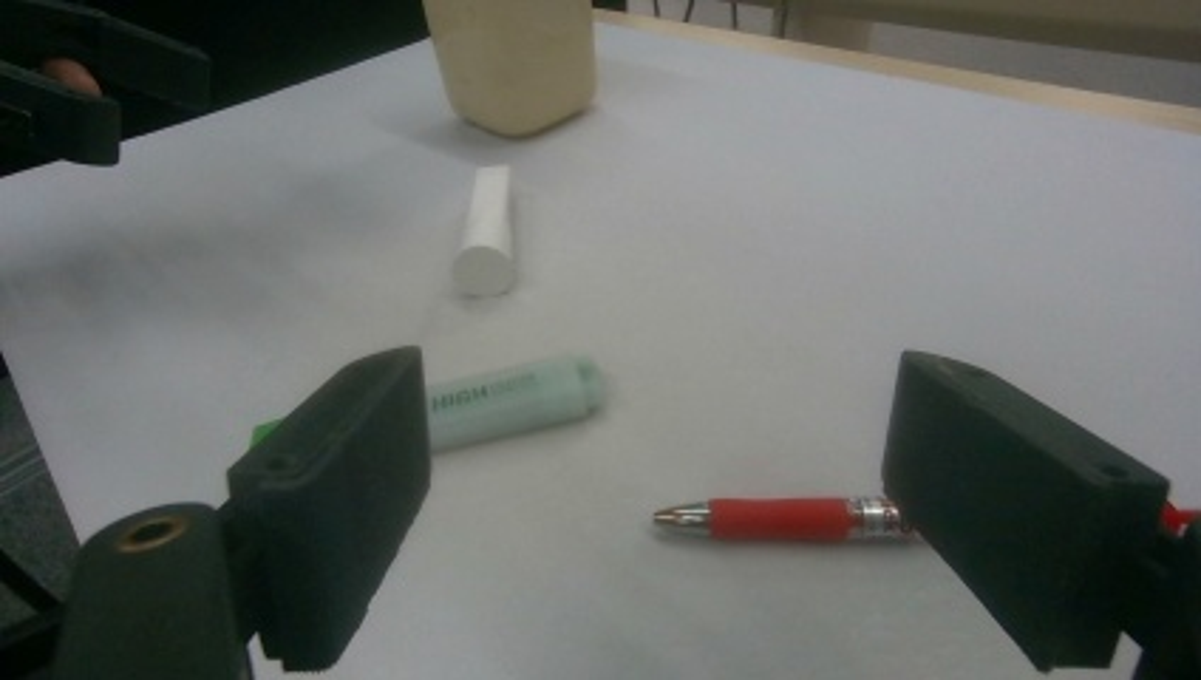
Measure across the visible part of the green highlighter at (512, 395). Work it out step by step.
Physical span ≈ 2.2 cm
Edge pixels: (507, 370), (521, 431)
Apparent span = √((521 - 507)² + (431 - 370)²) = 63 px
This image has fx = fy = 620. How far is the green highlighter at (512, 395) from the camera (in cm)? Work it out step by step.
Distance = focal length × physical span / apparent span = 620 × 2.2 / 63 = 21.7 cm
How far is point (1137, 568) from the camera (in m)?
0.062
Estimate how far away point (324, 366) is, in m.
0.251
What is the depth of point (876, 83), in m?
0.419
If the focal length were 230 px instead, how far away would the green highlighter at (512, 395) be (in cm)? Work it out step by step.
Distance = focal length × physical span / apparent span = 230 × 2.2 / 63 = 8.0 cm
